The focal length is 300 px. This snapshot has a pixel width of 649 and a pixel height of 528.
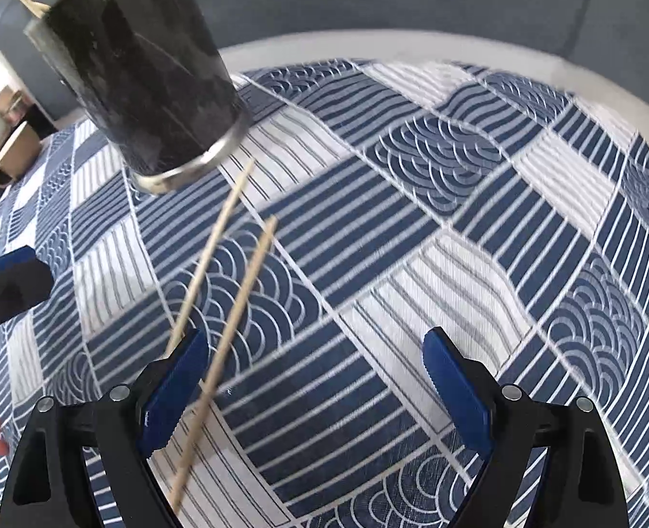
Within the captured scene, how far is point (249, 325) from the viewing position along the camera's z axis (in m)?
0.139

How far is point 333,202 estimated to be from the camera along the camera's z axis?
162mm

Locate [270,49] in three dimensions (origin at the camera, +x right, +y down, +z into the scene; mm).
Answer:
(-59, -243, 269)

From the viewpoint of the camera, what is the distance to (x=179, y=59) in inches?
4.98

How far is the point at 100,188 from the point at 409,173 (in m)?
0.265

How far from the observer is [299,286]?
144mm

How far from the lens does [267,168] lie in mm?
181

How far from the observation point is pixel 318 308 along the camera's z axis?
13.7 centimetres

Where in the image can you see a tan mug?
[17,153]

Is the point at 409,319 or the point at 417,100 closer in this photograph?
the point at 409,319

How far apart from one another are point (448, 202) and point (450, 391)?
0.338 ft

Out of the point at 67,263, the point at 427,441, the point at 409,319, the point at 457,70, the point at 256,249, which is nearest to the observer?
the point at 427,441

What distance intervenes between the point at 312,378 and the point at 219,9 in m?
0.369

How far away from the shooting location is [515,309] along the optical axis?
12.1 cm

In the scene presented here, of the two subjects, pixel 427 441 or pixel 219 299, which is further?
pixel 219 299

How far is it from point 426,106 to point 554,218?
0.120 metres

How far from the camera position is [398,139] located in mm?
176

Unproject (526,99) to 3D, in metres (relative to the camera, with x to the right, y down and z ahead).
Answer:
(0.176, -0.137, 0.181)
